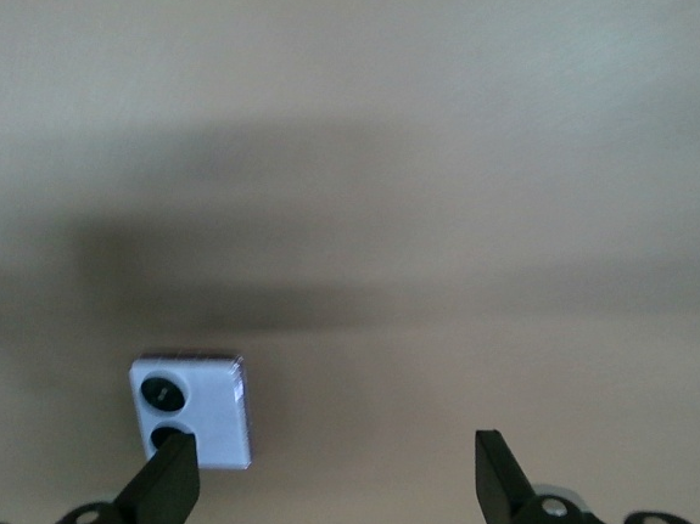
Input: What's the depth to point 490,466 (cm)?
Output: 13 cm.
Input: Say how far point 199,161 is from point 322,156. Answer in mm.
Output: 74 mm.
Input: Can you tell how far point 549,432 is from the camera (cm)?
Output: 32 cm.
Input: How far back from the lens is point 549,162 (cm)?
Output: 27 cm.
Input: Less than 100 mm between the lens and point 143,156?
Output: No.
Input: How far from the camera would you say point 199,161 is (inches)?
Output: 11 in.
